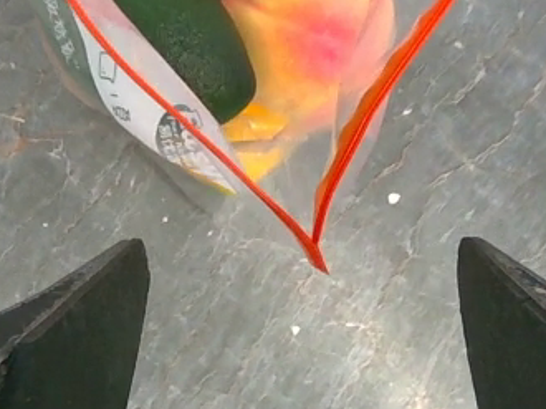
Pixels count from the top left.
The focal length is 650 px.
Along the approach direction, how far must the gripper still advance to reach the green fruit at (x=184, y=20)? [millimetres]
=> 114 millimetres
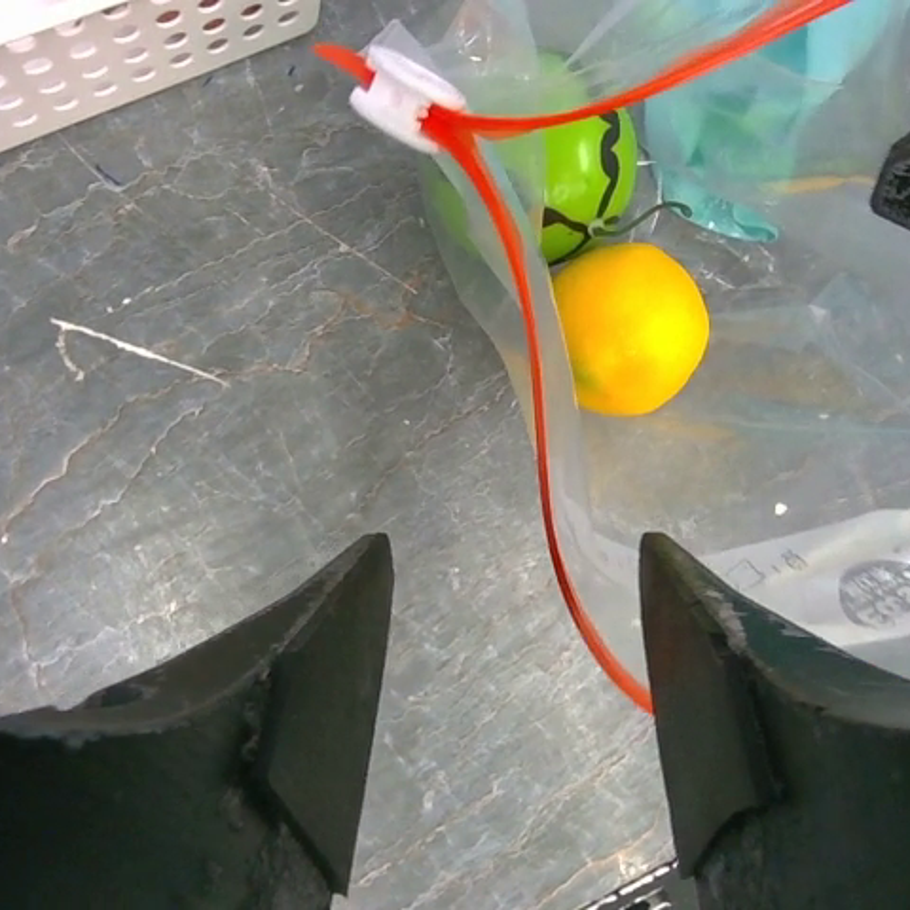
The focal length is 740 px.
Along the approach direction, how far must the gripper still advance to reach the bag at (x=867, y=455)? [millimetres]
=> 173 millimetres
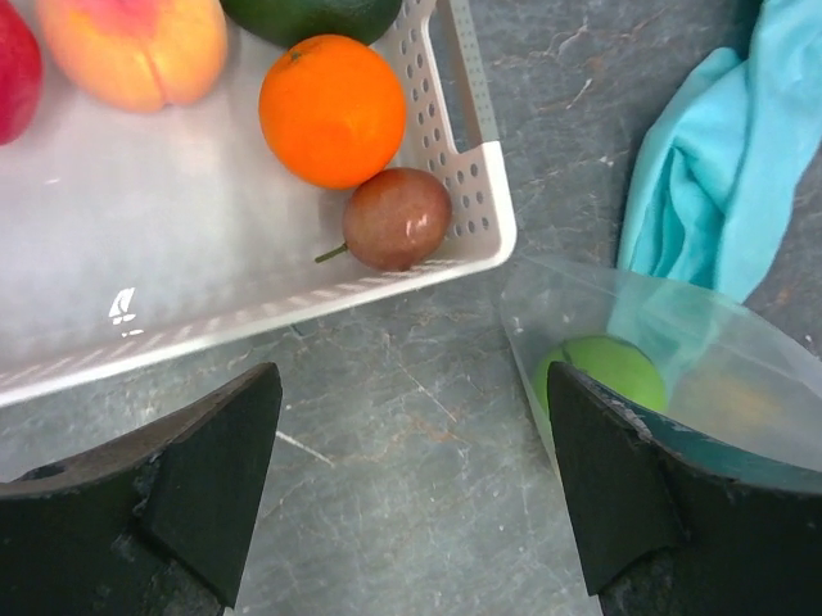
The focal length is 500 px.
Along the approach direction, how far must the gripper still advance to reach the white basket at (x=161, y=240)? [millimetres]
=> 131 millimetres
